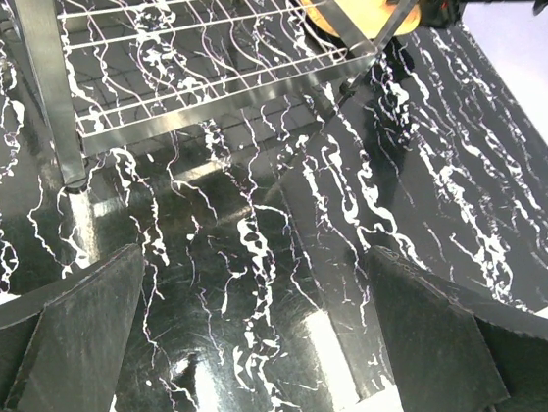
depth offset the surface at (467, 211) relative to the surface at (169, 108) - 3.5 inches
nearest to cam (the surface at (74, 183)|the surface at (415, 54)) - the surface at (74, 183)
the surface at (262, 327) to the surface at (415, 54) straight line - 20.6 inches
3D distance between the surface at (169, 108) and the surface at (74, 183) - 5.4 inches
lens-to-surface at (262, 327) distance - 14.0 inches
